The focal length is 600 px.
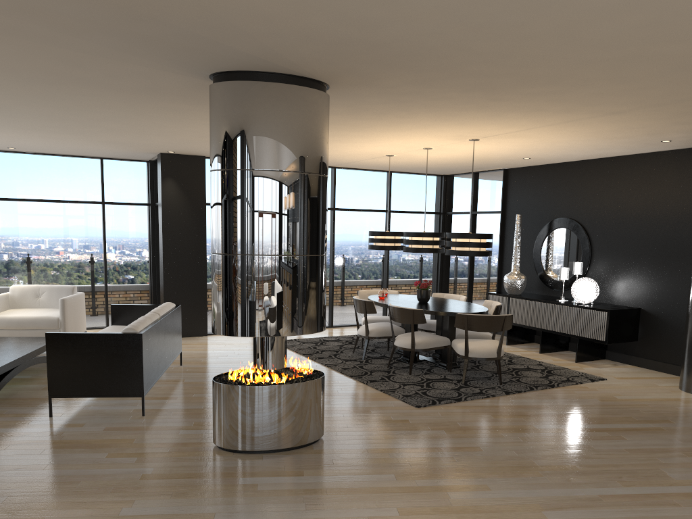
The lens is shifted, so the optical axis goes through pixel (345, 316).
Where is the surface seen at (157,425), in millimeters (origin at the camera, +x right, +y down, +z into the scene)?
(-1600, 924, 5072)

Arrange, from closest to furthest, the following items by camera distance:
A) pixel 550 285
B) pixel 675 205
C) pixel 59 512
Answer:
pixel 59 512
pixel 675 205
pixel 550 285

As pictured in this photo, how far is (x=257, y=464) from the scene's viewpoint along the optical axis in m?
4.27

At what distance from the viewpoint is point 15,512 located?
3484 mm

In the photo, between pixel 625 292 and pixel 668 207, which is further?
pixel 625 292

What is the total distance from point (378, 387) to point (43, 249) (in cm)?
607

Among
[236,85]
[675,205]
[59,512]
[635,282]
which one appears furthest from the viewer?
[635,282]

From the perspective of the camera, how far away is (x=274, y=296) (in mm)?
4310

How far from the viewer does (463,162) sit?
29.6 ft

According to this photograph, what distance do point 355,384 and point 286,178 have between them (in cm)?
297

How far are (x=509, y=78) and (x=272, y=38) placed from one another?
1.73 metres

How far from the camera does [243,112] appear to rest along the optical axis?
4.10m

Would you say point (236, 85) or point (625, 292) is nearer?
point (236, 85)

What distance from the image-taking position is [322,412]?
4.73 meters

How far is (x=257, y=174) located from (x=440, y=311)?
11.2 ft

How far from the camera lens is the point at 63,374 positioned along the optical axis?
5.18m

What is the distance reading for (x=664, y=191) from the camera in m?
7.37

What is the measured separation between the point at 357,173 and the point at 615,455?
694 centimetres

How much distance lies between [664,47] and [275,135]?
2.44 meters

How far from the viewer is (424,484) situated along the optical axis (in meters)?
4.00

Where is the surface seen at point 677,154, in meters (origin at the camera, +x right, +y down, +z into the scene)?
(4.00, -1.96, 7.20)

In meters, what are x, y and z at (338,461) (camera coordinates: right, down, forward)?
(-0.05, 1.06, 4.36)

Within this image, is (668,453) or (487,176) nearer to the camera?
(668,453)
